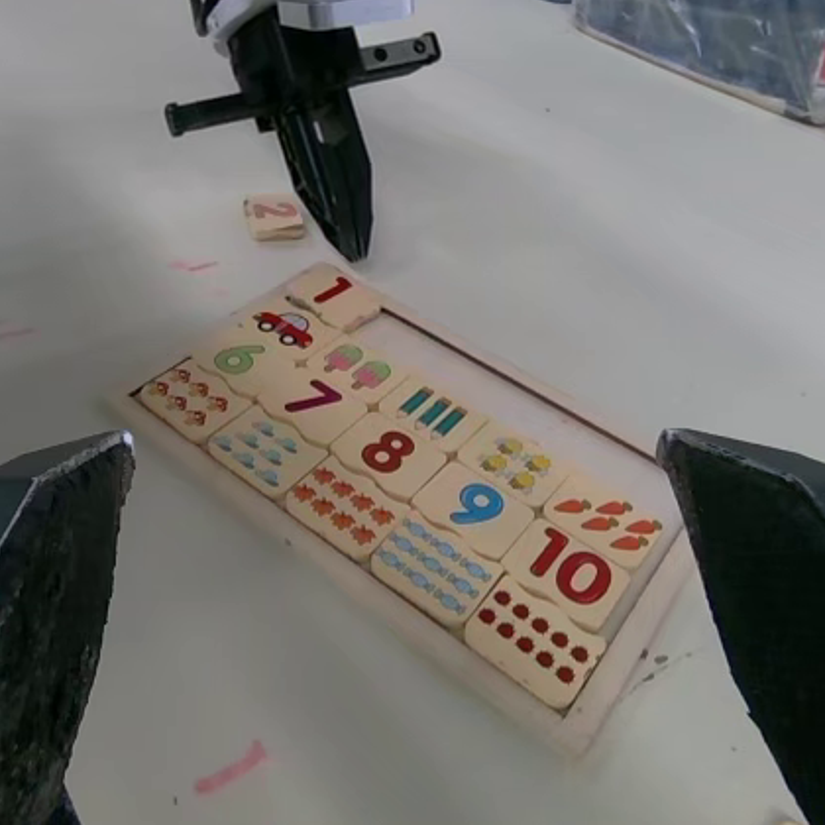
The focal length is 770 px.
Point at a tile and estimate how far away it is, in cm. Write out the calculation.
Location: (423, 560)
Edge pixels: (389, 536), (477, 602)
Span in the image = √((477 - 389)² + (602 - 536)²) = 110 px
Physical span ≈ 3.4 cm
Distance = focal length × physical span / span in the image = 770 × 3.4 / 110 = 23.8 cm
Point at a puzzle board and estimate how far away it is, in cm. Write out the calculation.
Location: (484, 515)
Edge pixels: (217, 330), (652, 633)
Span in the image = √((652 - 217)² + (633 - 330)²) = 530 px
Physical span ≈ 19.3 cm
Distance = focal length × physical span / span in the image = 770 × 19.3 / 530 = 28.0 cm
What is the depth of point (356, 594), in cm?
23.5
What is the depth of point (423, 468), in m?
0.27
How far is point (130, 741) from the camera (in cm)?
20.1
